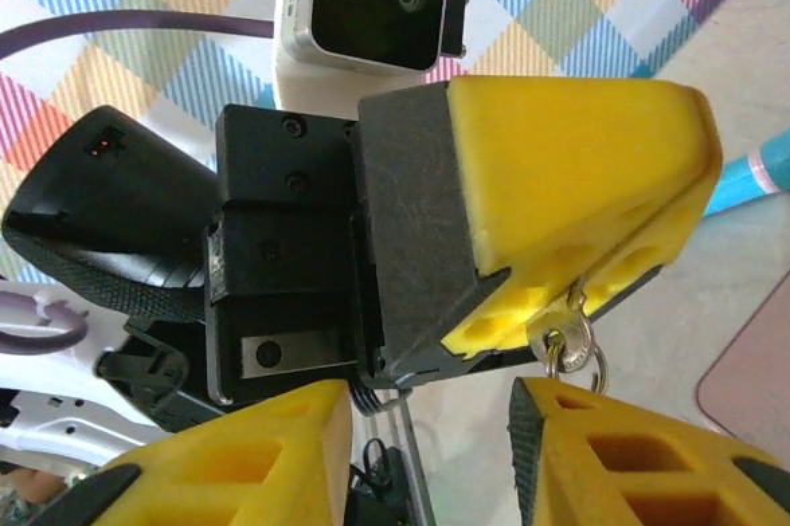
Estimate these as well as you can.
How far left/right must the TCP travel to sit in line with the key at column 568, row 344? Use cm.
The arm's lateral step to align the jaws with the key at column 568, row 344 is 2.8 centimetres right.
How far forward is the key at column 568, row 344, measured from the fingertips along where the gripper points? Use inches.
Counting only the direction the gripper points, the key at column 568, row 344 is ahead of the jaw tips by 0.6 inches.
